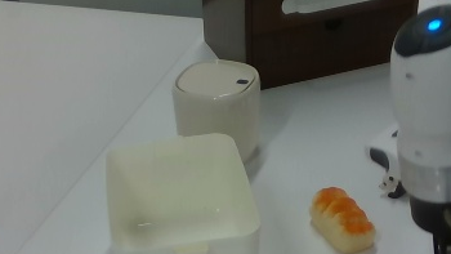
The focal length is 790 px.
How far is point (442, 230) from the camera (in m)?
0.81
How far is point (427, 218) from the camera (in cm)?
80.9
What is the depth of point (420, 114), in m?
0.71
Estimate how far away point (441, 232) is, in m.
0.81
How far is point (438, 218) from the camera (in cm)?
80.0
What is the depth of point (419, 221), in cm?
82.3
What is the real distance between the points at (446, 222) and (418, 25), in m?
0.21
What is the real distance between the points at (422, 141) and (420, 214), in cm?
10.4
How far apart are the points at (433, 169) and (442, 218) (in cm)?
7.2
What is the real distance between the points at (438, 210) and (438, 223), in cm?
1.8
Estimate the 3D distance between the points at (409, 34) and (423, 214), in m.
0.20
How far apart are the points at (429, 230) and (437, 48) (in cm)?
21.7
